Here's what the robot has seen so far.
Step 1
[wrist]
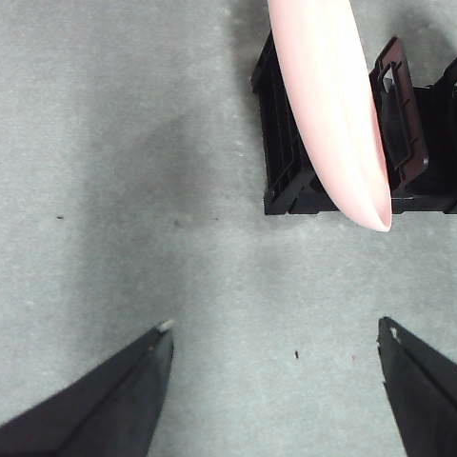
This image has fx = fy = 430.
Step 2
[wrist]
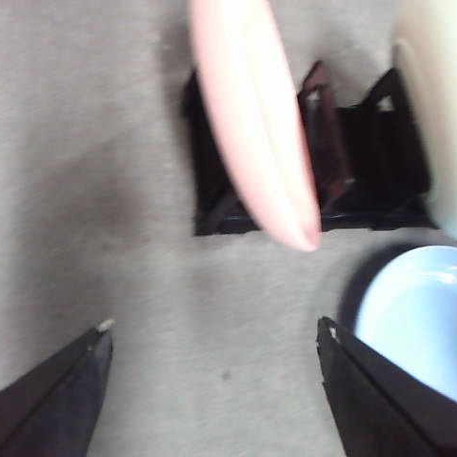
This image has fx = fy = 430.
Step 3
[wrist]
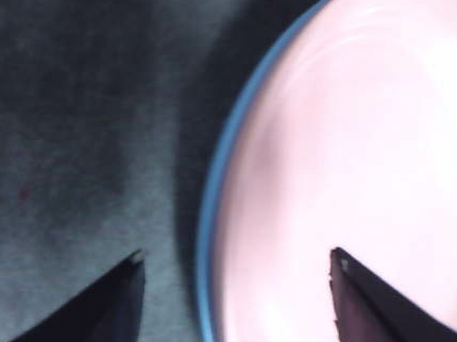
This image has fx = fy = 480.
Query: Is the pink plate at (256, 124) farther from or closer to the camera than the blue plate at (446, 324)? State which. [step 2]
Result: closer
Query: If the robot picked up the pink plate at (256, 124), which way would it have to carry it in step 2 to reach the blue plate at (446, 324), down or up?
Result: down
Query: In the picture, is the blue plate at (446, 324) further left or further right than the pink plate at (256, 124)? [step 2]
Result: right
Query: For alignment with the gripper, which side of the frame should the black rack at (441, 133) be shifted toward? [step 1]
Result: left
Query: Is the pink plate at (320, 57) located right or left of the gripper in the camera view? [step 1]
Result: right
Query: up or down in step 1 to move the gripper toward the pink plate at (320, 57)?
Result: up
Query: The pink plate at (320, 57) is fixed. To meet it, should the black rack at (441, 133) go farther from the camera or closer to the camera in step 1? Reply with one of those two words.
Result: closer
